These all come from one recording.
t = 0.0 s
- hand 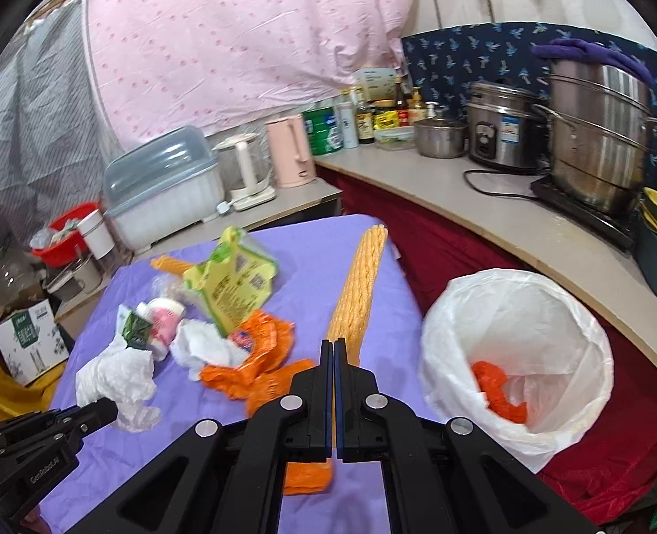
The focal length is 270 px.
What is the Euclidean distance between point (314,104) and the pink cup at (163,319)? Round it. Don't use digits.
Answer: one hundred one centimetres
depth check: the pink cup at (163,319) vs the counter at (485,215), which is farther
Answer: the counter
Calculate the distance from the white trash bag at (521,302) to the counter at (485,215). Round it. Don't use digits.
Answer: nineteen centimetres
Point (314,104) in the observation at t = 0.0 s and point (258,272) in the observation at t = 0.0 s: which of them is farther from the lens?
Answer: point (314,104) in the observation at t = 0.0 s
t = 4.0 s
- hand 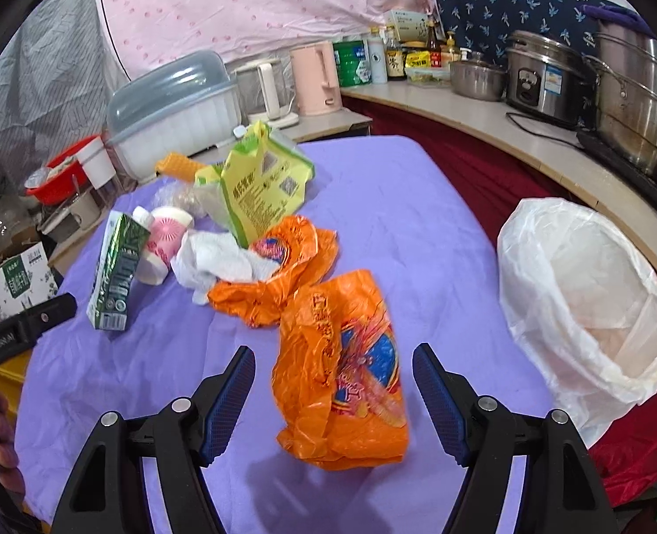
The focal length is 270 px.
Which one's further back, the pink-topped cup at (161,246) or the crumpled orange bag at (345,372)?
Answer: the pink-topped cup
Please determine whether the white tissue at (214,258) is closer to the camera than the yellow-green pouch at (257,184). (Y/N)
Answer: Y
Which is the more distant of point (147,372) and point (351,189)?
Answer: point (351,189)
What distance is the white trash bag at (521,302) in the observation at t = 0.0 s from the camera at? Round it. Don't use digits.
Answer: thirty-three centimetres
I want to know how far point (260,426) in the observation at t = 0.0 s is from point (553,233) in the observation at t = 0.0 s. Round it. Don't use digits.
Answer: fifty-four centimetres
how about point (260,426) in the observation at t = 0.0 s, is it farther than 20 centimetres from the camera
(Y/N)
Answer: N
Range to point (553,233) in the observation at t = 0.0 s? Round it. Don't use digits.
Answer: thirty-seven centimetres
